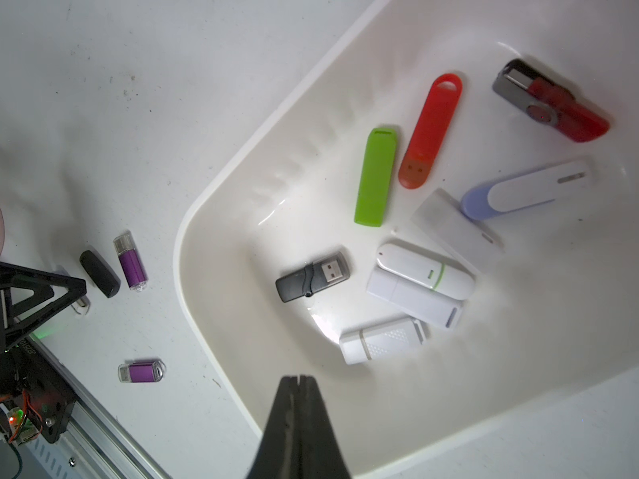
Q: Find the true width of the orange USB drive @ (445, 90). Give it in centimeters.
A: 1.7
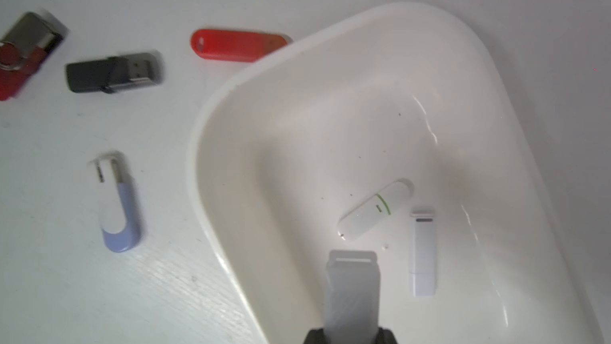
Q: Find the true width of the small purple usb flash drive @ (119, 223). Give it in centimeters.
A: 2.3
